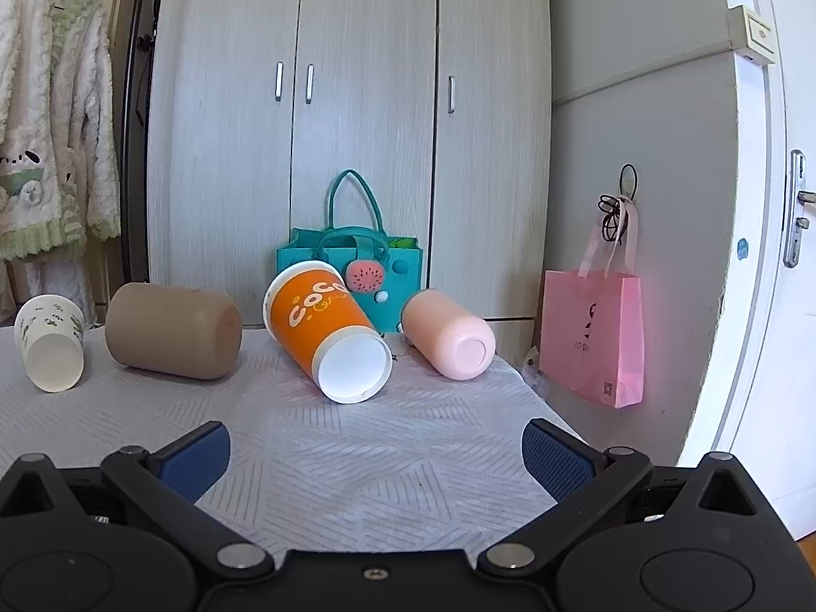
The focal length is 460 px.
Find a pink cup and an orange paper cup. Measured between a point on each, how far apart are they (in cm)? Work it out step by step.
Pink cup: pixel (458, 343), depth ≈ 37.1 cm
Orange paper cup: pixel (312, 316), depth ≈ 35.2 cm
Gap in the image plane ≈ 12.0 cm
Depth gap = 37.1 − 35.2 = 1.9 cm
Total distance = √(gap in the image plane² + depth gap²) = √(12.0² + 1.9²) = 12.1 cm
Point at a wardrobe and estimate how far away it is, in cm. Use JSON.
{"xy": [329, 34], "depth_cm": 93.2}
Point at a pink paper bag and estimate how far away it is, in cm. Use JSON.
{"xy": [590, 346], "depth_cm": 88.0}
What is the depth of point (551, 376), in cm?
104.5
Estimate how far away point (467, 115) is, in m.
1.059
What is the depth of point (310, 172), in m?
1.022
